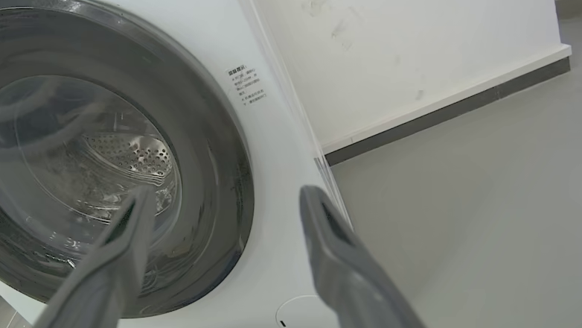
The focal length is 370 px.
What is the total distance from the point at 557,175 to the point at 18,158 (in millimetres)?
983

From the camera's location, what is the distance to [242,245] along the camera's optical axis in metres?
0.48

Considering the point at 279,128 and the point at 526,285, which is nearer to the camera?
the point at 279,128

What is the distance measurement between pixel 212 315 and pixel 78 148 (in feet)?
1.17

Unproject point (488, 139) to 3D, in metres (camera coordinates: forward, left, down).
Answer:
(1.004, -0.477, -0.061)

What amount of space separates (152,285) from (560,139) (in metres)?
0.90

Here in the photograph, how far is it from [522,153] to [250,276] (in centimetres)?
69.0

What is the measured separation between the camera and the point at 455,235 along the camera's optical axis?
0.79 meters

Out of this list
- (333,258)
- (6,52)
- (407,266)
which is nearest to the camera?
(333,258)

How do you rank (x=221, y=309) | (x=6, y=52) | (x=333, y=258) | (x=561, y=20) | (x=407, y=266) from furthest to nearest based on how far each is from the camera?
(x=561, y=20) → (x=407, y=266) → (x=221, y=309) → (x=6, y=52) → (x=333, y=258)

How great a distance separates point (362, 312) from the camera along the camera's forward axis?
0.250 ft

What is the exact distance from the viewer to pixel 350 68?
41.49 inches

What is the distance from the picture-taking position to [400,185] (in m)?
0.99

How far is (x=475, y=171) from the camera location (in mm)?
923

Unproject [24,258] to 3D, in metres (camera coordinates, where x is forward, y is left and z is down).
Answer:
(0.509, 0.417, 0.148)

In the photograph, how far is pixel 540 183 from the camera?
2.701ft

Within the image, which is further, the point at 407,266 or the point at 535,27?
the point at 535,27

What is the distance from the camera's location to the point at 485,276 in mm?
695

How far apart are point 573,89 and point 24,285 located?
1.28 metres

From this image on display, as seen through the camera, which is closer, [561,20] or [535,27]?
[535,27]

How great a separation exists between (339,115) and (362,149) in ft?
0.43

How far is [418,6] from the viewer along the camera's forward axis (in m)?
0.99

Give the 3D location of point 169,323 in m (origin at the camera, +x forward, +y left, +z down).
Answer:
(0.623, 0.216, 0.286)
